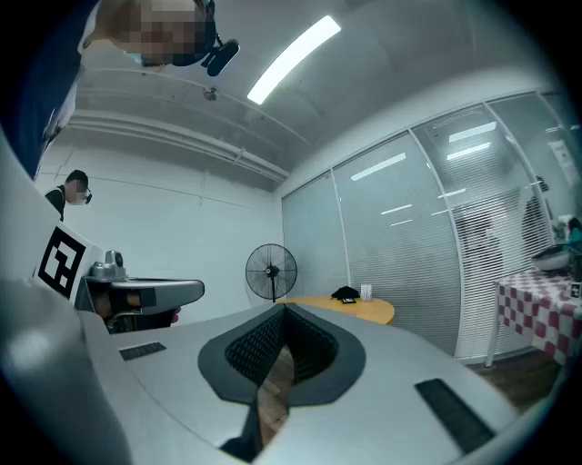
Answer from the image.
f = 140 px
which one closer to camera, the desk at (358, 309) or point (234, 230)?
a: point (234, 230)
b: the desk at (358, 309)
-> b
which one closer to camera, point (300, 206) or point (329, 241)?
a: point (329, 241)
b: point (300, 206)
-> a
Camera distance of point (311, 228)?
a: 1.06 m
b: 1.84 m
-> b
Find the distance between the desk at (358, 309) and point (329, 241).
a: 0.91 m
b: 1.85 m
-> a
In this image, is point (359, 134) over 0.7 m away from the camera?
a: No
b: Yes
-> b
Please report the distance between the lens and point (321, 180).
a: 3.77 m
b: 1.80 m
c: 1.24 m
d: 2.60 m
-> b
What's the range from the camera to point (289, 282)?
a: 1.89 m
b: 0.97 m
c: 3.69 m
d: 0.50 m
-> a
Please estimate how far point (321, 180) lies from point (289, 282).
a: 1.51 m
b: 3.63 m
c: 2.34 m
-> a
